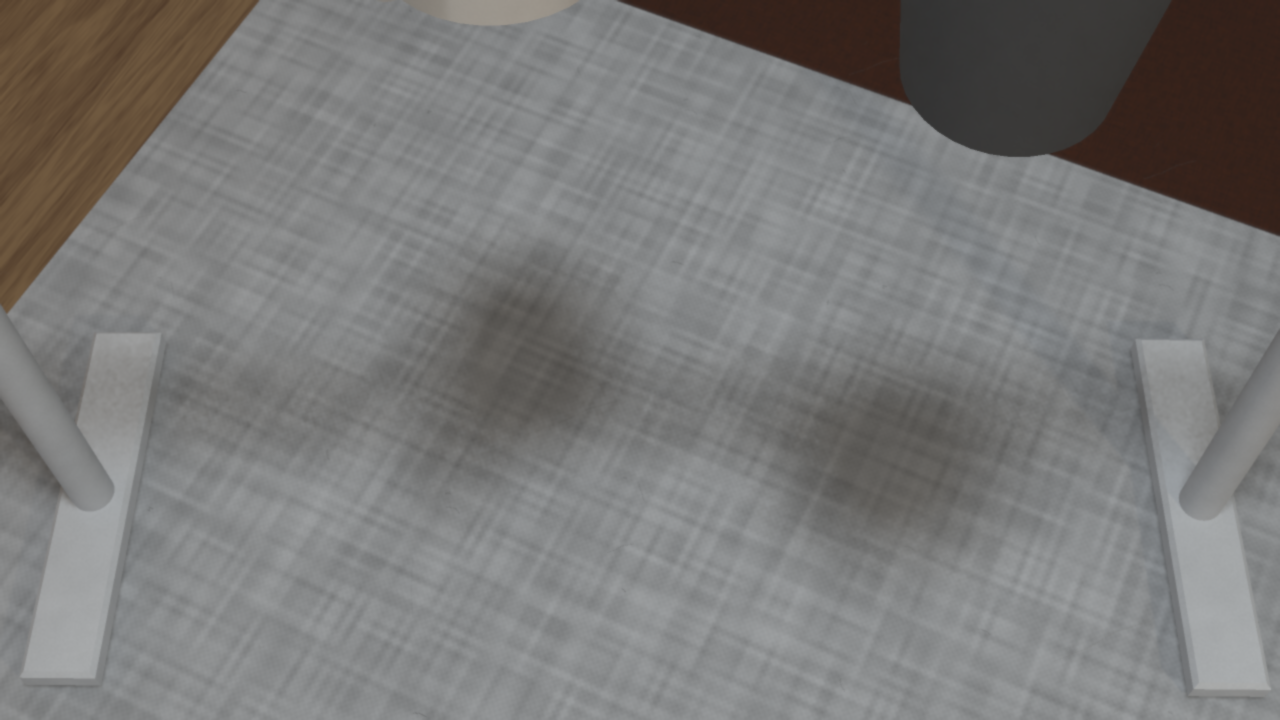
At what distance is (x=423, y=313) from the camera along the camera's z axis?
743 millimetres

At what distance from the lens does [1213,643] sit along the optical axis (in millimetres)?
646

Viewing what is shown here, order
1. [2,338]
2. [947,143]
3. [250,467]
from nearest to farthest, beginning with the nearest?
[2,338] < [250,467] < [947,143]

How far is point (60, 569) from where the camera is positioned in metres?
0.667

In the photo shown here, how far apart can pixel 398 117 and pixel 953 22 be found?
46.6 cm

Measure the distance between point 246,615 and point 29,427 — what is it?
0.382ft

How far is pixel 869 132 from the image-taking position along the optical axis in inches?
31.27

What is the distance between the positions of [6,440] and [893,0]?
1362 millimetres

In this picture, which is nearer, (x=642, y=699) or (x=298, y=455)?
(x=642, y=699)

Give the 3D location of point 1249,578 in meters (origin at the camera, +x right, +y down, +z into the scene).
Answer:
(0.245, 0.088, 0.662)

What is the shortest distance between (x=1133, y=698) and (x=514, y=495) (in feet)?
0.863

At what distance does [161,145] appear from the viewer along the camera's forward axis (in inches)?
31.27

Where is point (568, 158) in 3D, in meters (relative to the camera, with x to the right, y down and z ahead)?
(-0.034, -0.097, 0.788)

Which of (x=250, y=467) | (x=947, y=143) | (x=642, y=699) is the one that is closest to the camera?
(x=642, y=699)

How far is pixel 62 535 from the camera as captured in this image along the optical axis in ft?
2.215

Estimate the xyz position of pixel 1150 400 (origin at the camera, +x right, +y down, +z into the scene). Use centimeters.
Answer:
(21.8, 1.7, 70.3)

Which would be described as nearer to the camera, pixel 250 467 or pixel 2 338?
pixel 2 338

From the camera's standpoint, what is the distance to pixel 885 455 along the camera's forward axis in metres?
0.704

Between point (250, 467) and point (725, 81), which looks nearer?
point (250, 467)

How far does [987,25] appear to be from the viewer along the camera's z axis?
1.216ft

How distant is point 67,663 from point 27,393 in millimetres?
117

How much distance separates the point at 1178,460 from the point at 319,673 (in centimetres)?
36.4

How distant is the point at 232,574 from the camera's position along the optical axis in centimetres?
67.8
